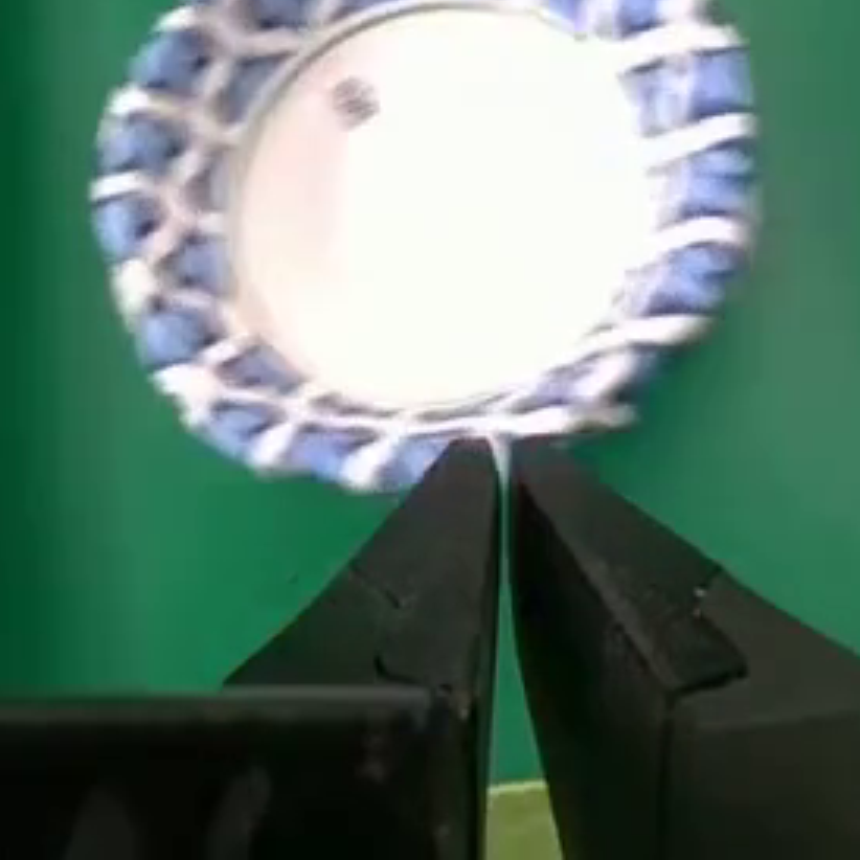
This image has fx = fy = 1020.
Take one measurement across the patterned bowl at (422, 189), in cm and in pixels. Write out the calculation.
Physical span: about 18.3 cm
Opposite edges: (107, 258), (746, 73)
Span in pixels = sqrt((746 - 107)^2 + (258 - 73)^2) = 665 px
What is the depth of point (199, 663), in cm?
32.1
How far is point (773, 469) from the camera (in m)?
0.290
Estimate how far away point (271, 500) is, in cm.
32.5
